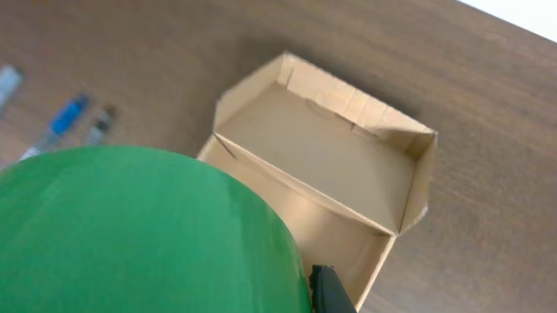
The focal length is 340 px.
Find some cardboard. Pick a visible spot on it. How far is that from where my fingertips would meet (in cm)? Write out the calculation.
Where the fingertips would meet: at (299, 284), depth ≈ 9.5 cm
Cardboard: at (316, 144), depth ≈ 37.4 cm
Ahead = object depth − fingertip depth = 37.4 − 9.5 = 27.9 cm
Right of the fingertips ≈ 1.8 cm
Down from the fingertips ≈ -5.0 cm
Total distance = √(ahead² + right² + down²) = √(27.9² + 1.8² + (-5.0)²) = 28.4 cm
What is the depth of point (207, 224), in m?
0.068
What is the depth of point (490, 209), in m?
0.403
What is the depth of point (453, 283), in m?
0.388
